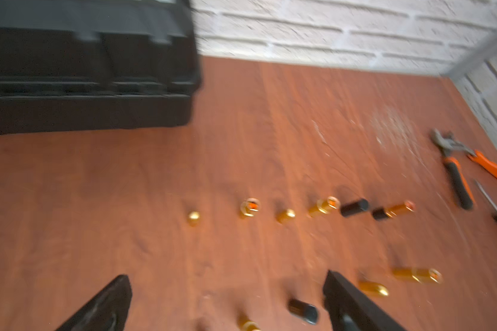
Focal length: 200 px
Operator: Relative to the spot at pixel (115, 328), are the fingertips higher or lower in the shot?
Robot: higher
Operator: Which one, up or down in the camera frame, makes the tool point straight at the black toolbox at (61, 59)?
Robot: up
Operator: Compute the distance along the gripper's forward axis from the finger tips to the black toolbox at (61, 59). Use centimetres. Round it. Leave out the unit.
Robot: 20
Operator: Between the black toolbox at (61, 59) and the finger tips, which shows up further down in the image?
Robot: the finger tips
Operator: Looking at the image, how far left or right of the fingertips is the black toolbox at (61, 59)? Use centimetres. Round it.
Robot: 19 left
